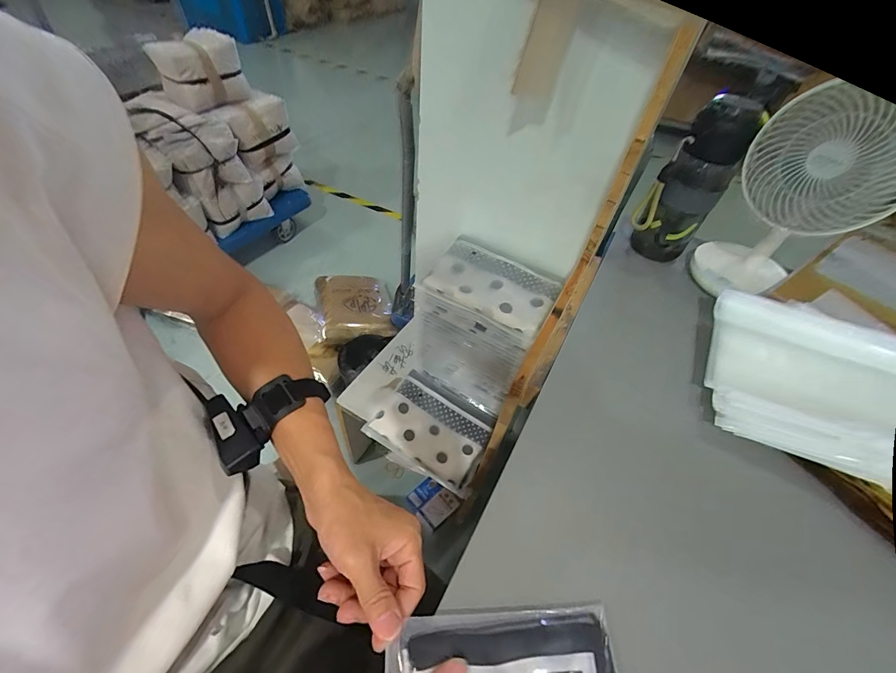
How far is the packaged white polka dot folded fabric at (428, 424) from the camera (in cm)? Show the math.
Opposite edges: (380, 401), (477, 463)
True size ~ 23.2 cm
Size in the image = sqrt((477 - 380)**2 + (463 - 401)**2) = 115 px
Focal length ~ 380 px
Depth = focal length * true size / size in the image = 380 * 23.2 / 115 = 76.7 cm
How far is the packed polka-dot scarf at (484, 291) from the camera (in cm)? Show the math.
Opposite edges: (440, 258), (546, 316)
True size ~ 20.7 cm
Size in the image = sqrt((546 - 440)**2 + (316 - 258)**2) = 121 px
Depth = focal length * true size / size in the image = 380 * 20.7 / 121 = 65.0 cm
